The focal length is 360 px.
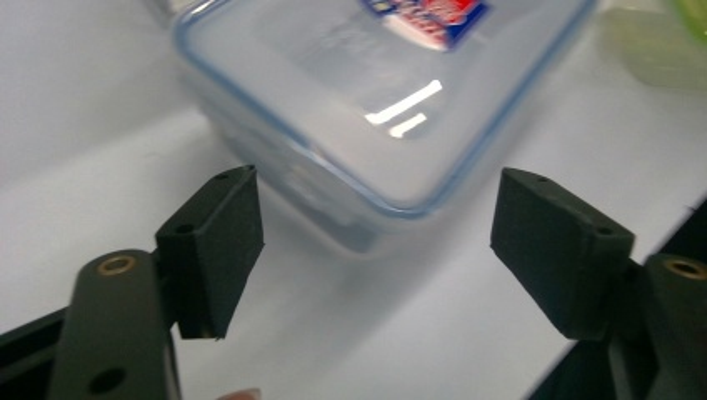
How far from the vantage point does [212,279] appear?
7.7 centimetres

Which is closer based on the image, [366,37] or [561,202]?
[561,202]

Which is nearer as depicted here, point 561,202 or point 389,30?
point 561,202

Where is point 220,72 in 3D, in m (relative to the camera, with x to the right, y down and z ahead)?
(-0.048, -0.046, 0.129)

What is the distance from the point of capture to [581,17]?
174 mm

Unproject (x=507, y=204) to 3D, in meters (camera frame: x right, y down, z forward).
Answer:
(0.042, 0.001, 0.099)

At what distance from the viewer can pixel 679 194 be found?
0.764ft

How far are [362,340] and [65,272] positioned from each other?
0.431 feet

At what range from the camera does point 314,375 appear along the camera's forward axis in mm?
153

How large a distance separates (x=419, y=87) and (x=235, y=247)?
0.298ft

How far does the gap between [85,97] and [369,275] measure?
175 millimetres

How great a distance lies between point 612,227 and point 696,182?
0.794 feet

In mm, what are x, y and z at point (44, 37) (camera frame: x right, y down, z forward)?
(-172, -91, 200)

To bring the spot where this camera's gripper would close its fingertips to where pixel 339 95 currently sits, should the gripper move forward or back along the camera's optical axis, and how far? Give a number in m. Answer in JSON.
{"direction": "forward", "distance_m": 0.024}

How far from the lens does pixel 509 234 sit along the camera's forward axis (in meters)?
0.099

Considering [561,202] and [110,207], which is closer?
[561,202]

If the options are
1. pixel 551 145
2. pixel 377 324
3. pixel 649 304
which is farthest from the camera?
pixel 551 145

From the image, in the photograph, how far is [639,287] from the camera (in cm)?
6.8

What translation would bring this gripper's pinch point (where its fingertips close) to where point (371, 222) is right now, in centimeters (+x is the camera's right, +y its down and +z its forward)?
(0.1, 1.2, 1.2)

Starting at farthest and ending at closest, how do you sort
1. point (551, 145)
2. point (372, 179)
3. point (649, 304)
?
point (551, 145) → point (372, 179) → point (649, 304)

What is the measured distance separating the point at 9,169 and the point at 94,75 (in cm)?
6.3

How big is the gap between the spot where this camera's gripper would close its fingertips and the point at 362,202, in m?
0.012

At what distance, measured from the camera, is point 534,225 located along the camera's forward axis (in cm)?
8.9

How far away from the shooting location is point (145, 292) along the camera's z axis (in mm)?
65

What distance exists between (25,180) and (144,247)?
65 mm

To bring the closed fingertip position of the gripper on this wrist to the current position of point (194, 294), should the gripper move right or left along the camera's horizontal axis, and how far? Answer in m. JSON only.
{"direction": "left", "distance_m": 0.038}

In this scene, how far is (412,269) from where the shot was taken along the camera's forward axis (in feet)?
0.590
